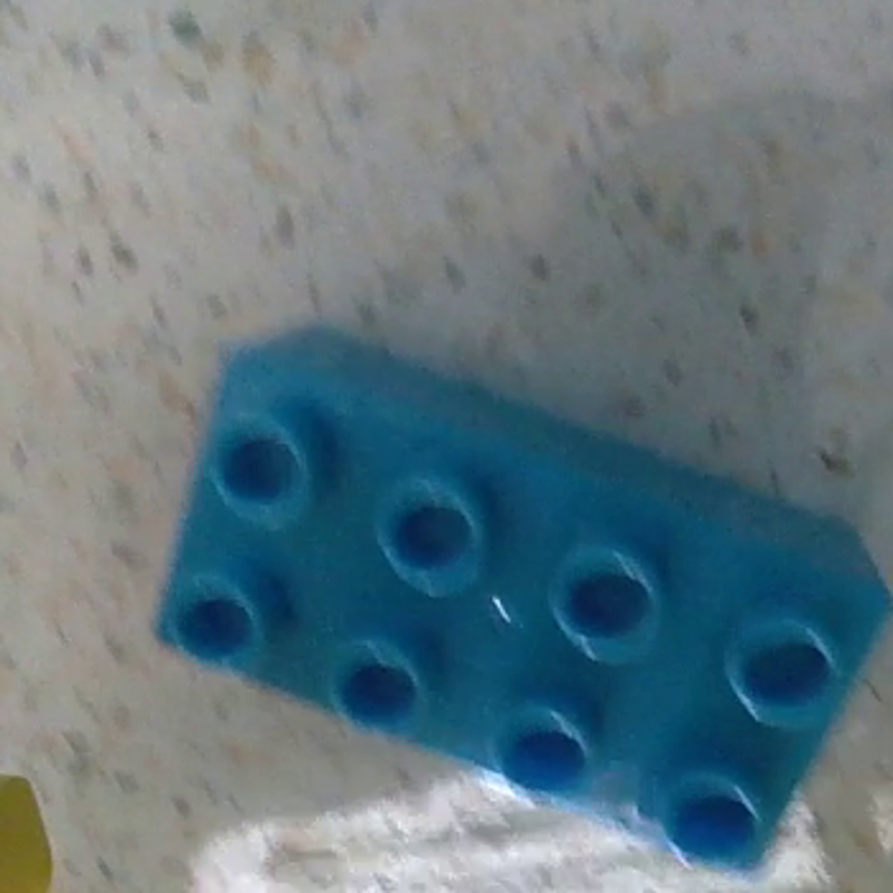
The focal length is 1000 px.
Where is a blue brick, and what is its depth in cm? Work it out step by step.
Pixel: (529, 598)
Edge pixels: (192, 477), (835, 716)
Size in pixels = √((835 - 192)² + (716 - 477)²) = 686 px
Real size ≈ 6.1 cm
Distance from the camera = focal length · real size / size in pixels = 1000 · 6.1 / 686 = 8.9 cm
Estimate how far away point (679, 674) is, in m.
0.089
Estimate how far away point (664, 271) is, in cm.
10.1
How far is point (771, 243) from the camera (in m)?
0.099
